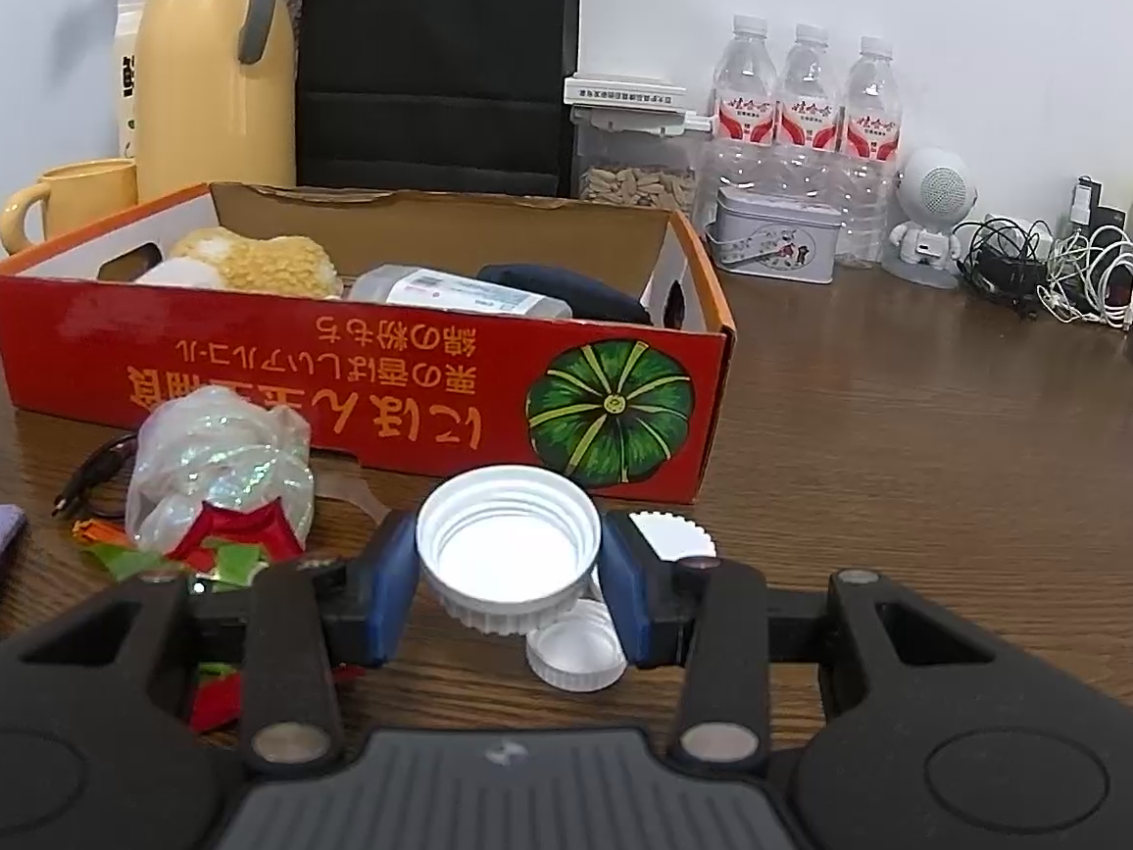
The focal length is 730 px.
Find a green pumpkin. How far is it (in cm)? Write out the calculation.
Location: (613, 403)
Endpoints: (528, 425), (693, 399)
Span in the image = √((693 − 528)² + (425 − 399)²) = 167 px
True span ≈ 5.9 cm
Depth = focal length × true span / span in the image = 730 × 5.9 / 167 = 25.8 cm
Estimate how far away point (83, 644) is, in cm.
7.2
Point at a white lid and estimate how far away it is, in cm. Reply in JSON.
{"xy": [509, 536], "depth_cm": 14.4}
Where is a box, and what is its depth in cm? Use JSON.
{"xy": [406, 390], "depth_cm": 26.3}
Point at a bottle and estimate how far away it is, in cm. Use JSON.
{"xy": [743, 75], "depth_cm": 63.4}
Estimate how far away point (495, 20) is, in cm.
57.5
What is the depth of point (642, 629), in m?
0.096
